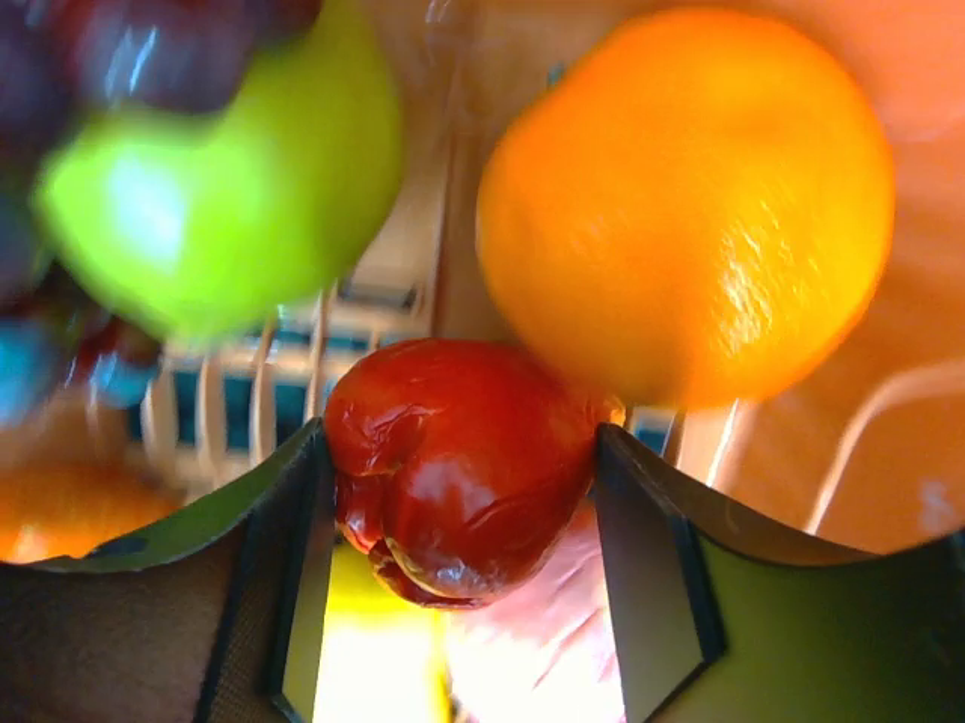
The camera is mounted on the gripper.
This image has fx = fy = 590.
[request] Any idea how wide the red food at (x=460, y=445) is? (Unit: centimeters) Tell me briefly.
[reply] About 5.6 cm across.
[request] Find the distance between the red food at (x=460, y=445) and the camera. (Unit: centimeters) Tell me briefly.
[reply] The camera is 11.5 cm from the red food at (x=460, y=445).
[request] Tell me how far into the scene the orange toy fruit at (x=685, y=219) sits, measured from the camera. (Unit: centimeters) Tell me briefly.
[reply] It's 10.4 cm away.
